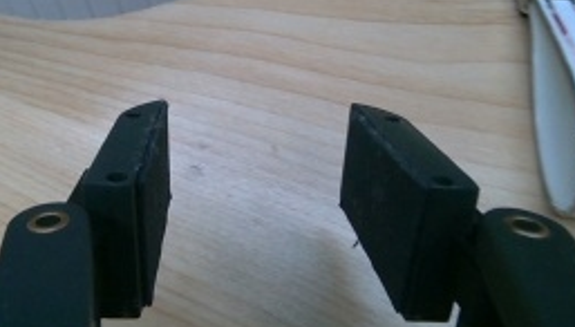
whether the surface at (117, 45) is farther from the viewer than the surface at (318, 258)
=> Yes.
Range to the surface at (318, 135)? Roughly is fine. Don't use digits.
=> Fourteen centimetres.
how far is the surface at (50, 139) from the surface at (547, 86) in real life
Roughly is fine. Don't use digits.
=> Fourteen centimetres.
